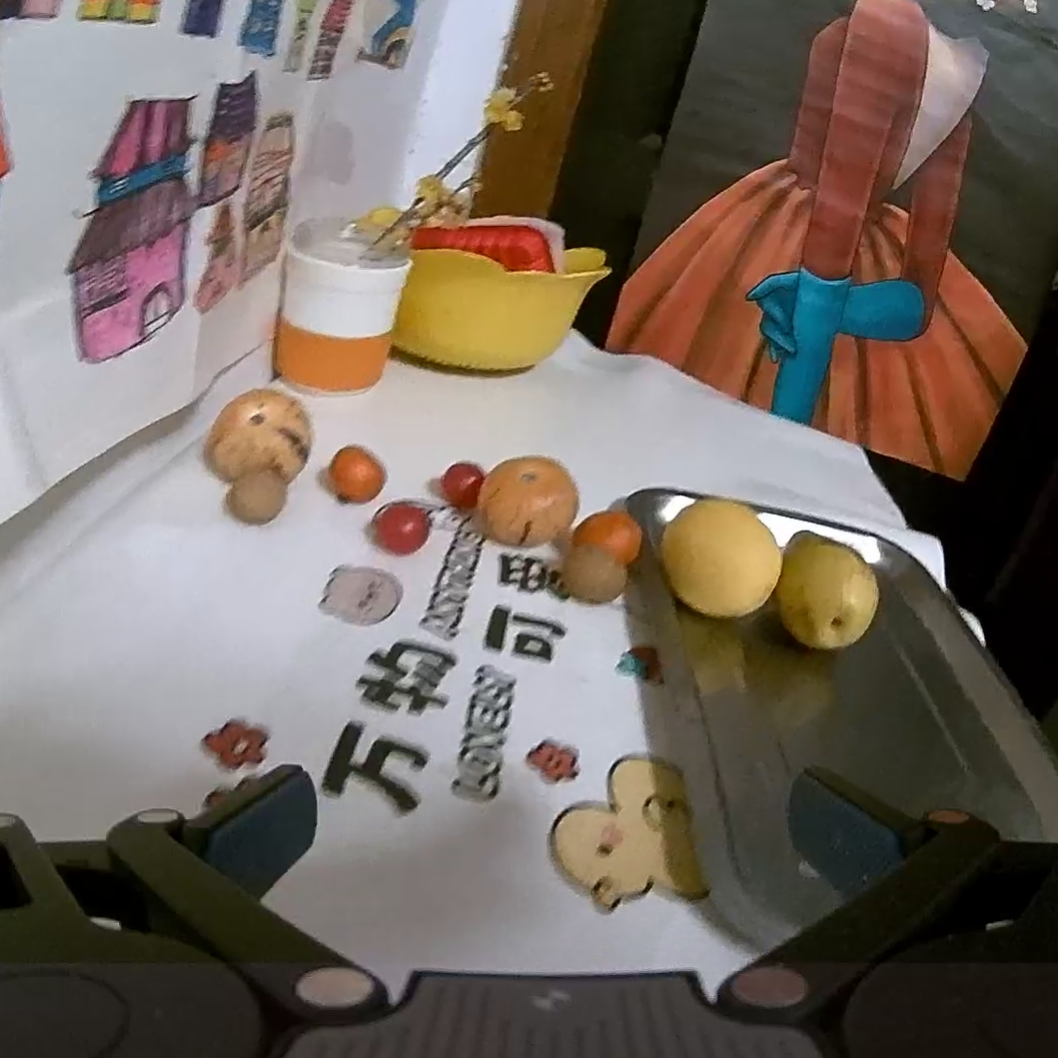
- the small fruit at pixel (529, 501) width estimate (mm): 49
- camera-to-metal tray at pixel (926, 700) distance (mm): 338
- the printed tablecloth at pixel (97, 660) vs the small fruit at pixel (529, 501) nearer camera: printed tablecloth
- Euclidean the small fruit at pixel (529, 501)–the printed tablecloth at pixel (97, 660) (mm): 201
